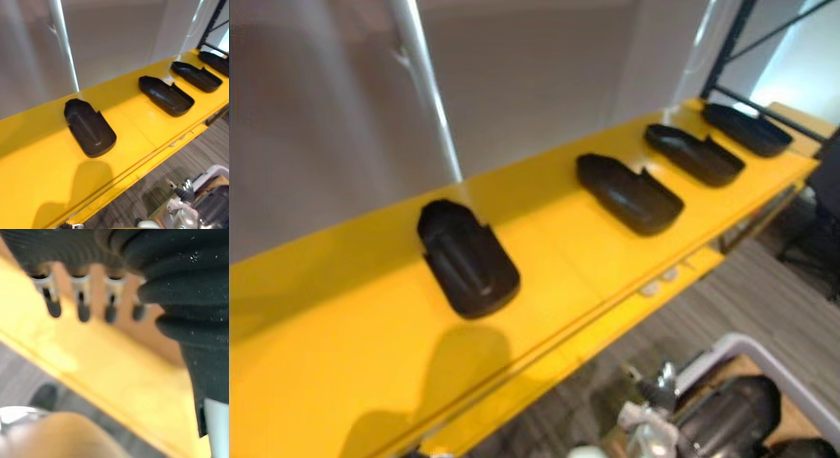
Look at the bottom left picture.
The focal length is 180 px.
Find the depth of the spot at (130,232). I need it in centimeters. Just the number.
6.5
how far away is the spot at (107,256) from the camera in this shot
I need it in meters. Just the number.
0.099
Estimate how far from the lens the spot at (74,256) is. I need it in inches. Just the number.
3.8
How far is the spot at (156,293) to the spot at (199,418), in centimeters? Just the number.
6.2
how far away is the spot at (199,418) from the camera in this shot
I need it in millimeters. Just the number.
89
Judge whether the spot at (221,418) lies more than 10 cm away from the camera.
no
